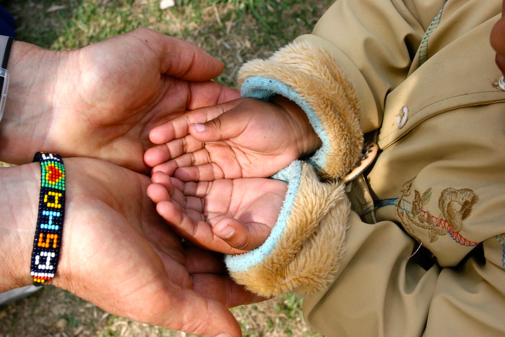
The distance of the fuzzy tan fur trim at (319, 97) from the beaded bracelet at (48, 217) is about 6.5 inches.
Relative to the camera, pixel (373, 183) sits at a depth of 12.9 inches.
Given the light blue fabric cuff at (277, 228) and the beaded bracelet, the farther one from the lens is the light blue fabric cuff.
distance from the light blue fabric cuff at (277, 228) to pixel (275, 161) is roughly 2.2 inches
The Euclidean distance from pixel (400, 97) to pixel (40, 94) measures 8.2 inches.
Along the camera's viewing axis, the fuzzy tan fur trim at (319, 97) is 12.2 inches out.
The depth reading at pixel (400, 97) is 12.3 inches.
